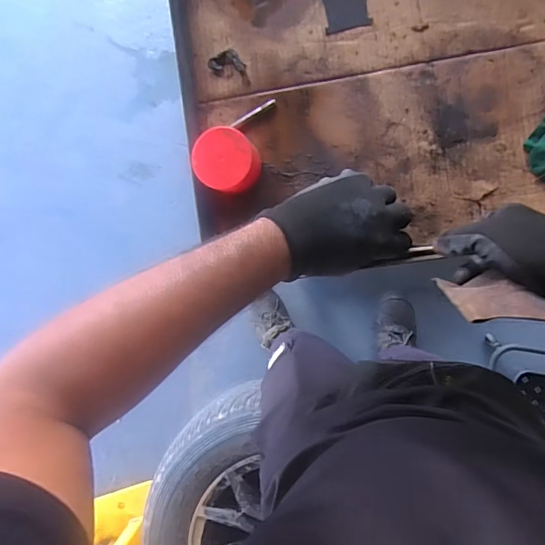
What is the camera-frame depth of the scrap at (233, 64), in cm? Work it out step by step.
Edges: (207, 66), (246, 66)
Actual span parallel to the image plane ≈ 4.4 cm
Apparent span = 246 - 207 = 39 px
Focal length ≈ 450 px
Distance = focal length × actual span / apparent span = 450 × 4.4 / 39 = 50.8 cm
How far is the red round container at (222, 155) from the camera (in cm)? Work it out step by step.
Edges: (190, 160), (261, 161)
Actual span parallel to the image plane ≈ 7.5 cm
Apparent span = √((261 - 190)² + (161 - 160)²) = 71 px
Distance = focal length × actual span / apparent span = 450 × 7.5 / 71 = 47.5 cm
